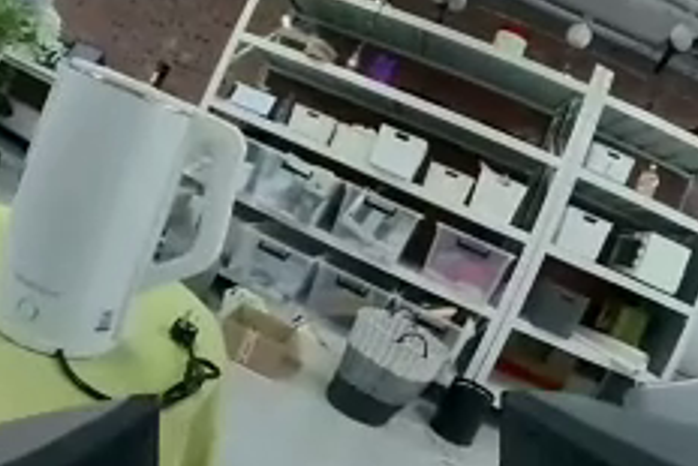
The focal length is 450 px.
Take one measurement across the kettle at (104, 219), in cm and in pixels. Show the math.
Physical span ~ 18.5 cm
Edges: (19, 193), (217, 255)
Apparent span = sqrt((217 - 19)**2 + (255 - 193)**2) = 207 px
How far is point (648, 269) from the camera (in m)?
2.050
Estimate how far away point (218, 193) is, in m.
0.417
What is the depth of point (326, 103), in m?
2.936
